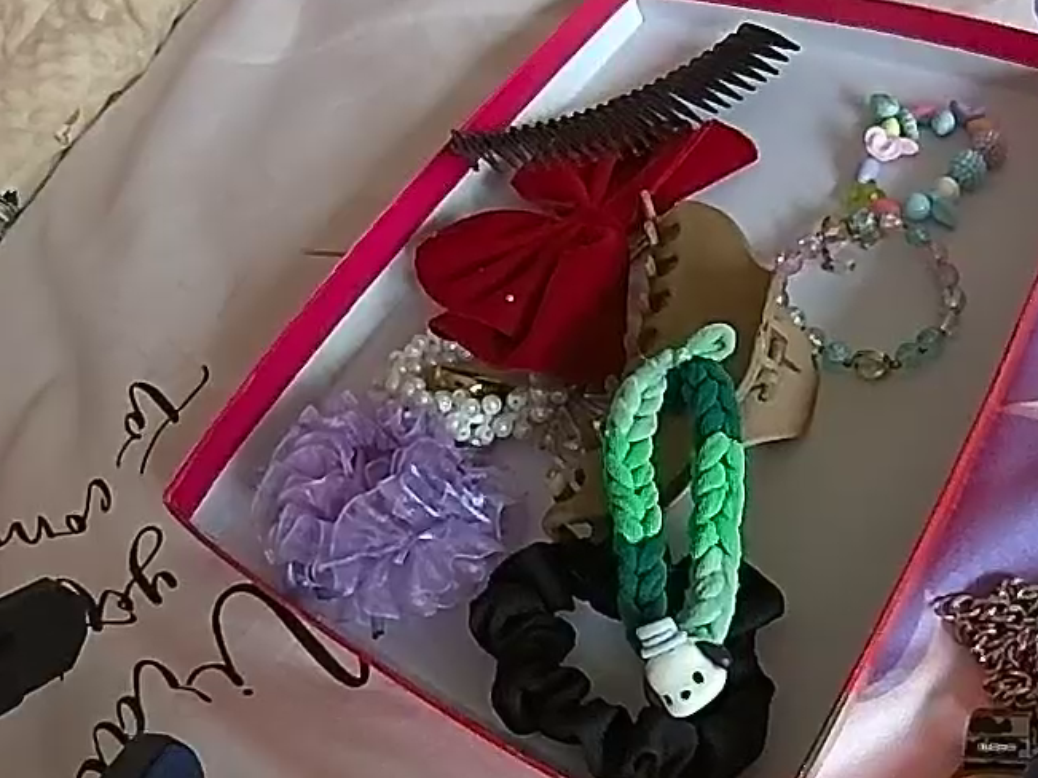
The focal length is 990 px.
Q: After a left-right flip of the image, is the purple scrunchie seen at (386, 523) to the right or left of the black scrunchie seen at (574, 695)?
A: right
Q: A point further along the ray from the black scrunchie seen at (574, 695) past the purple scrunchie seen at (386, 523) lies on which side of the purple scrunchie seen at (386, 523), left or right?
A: left
